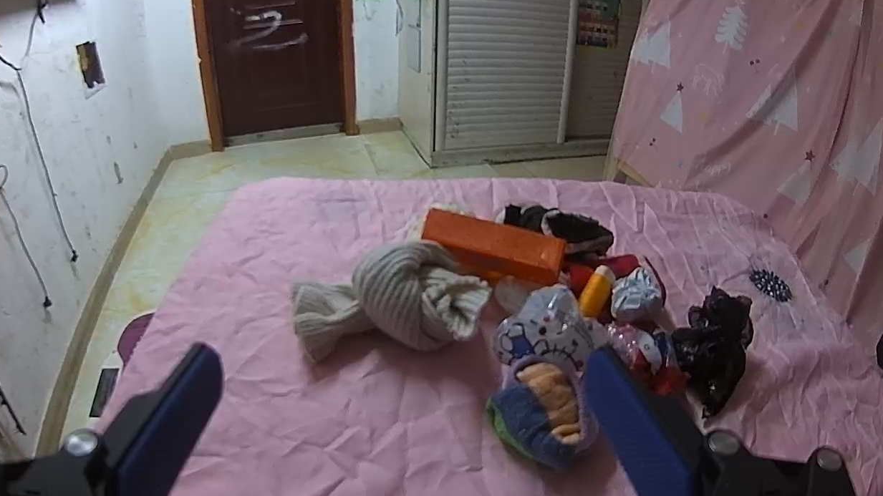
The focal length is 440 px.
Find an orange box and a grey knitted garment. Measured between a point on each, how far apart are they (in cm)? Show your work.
Orange box: pixel (489, 250), depth: about 26.9 cm
Grey knitted garment: pixel (405, 292), depth: about 23.9 cm
Difference across the image: about 5.6 cm
Depth difference = 26.9 - 23.9 = 3.0 cm
Distance = sqrt(difference across the image^2 + depth difference^2) = sqrt(5.6^2 + 3.0^2) = 6.4 cm
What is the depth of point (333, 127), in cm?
265.9
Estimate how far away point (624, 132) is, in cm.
170.1
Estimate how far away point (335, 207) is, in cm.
39.8
